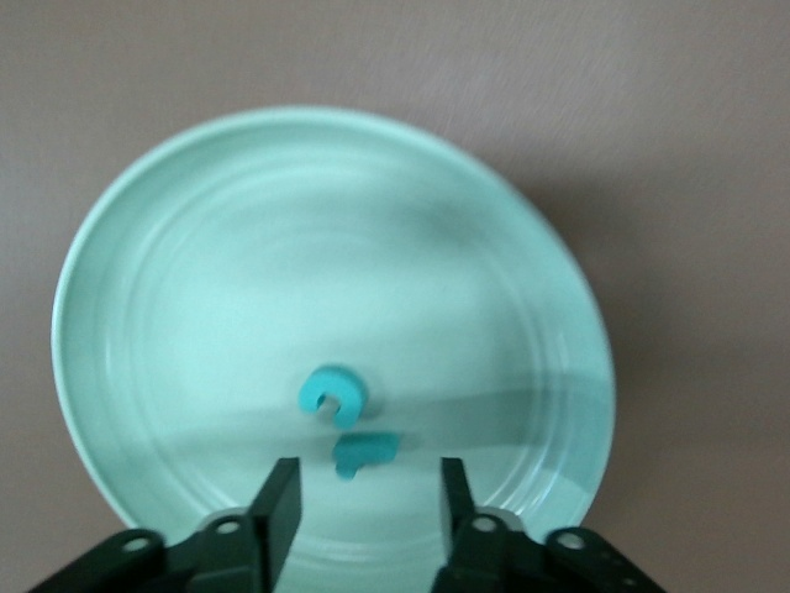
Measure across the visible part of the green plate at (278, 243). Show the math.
True size ≈ 19.0 cm
Opposite edges: (53, 350), (609, 350)
Size in pixels = 609 - 53 = 556 px
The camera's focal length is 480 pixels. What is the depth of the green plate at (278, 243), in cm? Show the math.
Distance = focal length × true size / size in pixels = 480 × 19.0 / 556 = 16.4 cm
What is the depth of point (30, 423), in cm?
21.8
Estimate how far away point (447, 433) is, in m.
0.182
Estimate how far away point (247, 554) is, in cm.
10.2
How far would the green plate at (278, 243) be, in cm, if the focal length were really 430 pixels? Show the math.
Distance = focal length × true size / size in pixels = 430 × 19.0 / 556 = 14.7 cm
